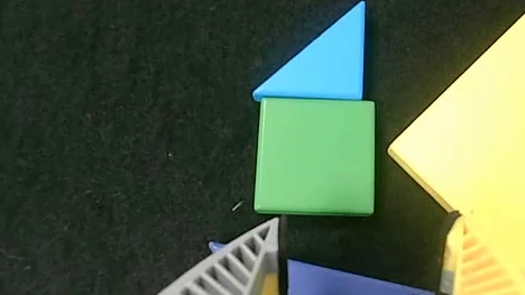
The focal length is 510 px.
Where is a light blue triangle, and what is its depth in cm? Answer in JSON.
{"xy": [327, 70], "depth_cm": 16.1}
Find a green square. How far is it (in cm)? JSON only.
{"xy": [316, 154], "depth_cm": 15.3}
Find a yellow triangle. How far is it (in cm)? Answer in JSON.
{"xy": [476, 148], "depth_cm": 15.4}
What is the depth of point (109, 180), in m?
0.17
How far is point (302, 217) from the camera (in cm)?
16.3
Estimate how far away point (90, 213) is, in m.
0.16
